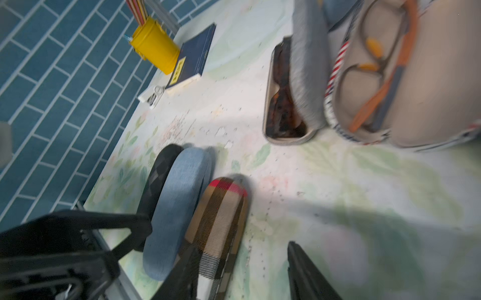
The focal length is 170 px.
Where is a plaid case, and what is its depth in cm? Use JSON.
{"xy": [214, 232], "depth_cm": 17.0}
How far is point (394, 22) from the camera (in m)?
0.169
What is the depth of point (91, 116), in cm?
57.5
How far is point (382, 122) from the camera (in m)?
0.138
